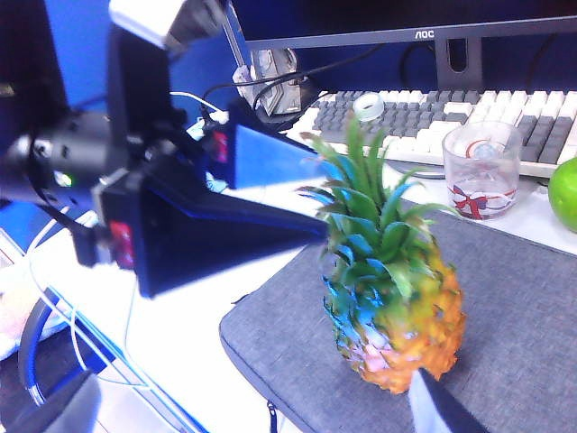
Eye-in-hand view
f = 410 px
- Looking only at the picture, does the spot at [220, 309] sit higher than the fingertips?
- Yep.
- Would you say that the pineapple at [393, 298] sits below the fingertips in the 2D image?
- Nope.
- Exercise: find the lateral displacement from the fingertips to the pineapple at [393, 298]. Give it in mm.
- Probably 70 mm to the right.
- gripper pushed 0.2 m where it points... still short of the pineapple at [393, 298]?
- nope
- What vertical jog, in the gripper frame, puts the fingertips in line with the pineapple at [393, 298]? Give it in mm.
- Move 101 mm down.
